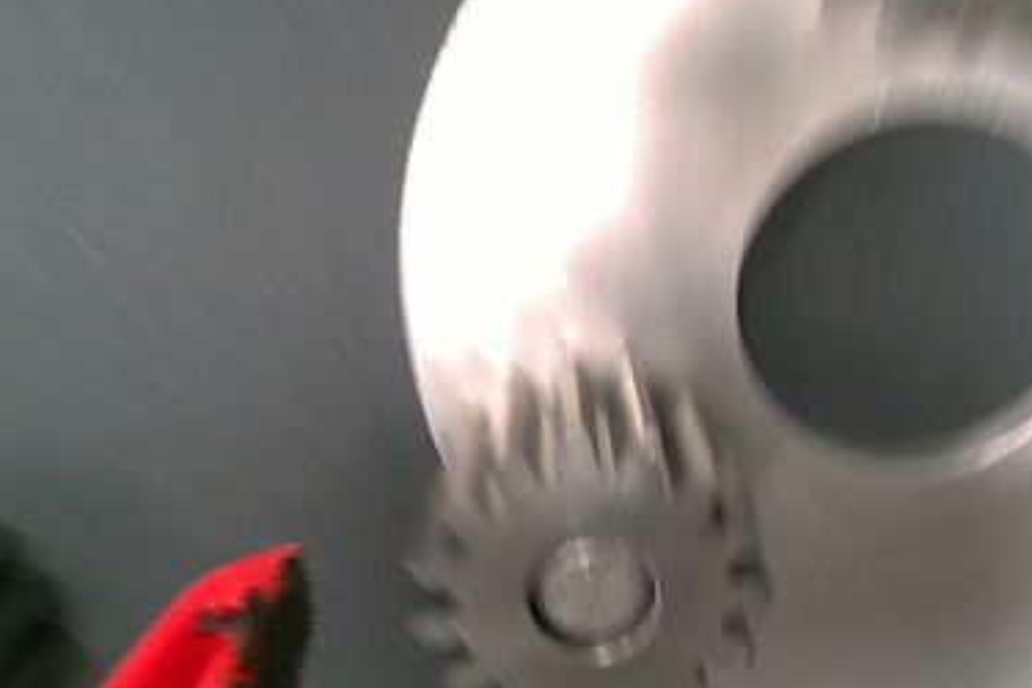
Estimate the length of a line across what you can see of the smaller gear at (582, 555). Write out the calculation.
Physical size ~ 3.7 cm
Opposite edges: (465, 465), (720, 661)
Apparent size = sqrt((720 - 465)**2 + (661 - 465)**2) = 322 px
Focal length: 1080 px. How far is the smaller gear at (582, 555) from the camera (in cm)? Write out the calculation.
Distance = focal length * physical size / apparent size = 1080 * 3.7 / 322 = 12.4 cm
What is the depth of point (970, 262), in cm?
15.1
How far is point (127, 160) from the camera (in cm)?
14.2
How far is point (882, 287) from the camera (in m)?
0.151
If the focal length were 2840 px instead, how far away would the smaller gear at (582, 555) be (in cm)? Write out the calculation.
Distance = focal length * physical size / apparent size = 2840 * 3.7 / 322 = 32.6 cm
